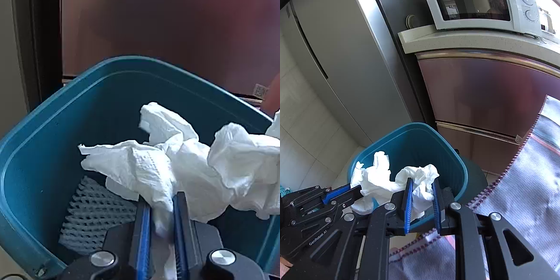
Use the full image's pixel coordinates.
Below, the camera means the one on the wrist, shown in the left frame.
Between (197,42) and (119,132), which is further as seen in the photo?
(197,42)

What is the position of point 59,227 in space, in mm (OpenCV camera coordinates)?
(-87, 94, 296)

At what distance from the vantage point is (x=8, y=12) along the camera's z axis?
36.1 centimetres

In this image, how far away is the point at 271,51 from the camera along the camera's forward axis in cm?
52.0

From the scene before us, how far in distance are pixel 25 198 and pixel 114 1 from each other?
36.4cm

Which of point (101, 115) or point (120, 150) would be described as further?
point (101, 115)

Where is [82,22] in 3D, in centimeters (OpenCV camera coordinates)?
(-10.4, -20.6, 48.1)

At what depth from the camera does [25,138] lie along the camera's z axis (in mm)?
201

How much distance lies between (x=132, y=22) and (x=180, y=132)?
39.4 cm

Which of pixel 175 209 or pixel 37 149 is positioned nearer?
pixel 175 209

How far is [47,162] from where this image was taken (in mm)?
241

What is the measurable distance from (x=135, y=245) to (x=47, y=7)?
0.516m

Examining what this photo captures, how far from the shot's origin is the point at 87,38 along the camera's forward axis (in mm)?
508

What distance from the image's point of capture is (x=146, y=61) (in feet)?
0.847

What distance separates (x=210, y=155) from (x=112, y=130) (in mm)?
191

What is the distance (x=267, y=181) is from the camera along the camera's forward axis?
0.127m

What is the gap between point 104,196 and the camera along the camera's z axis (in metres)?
0.321
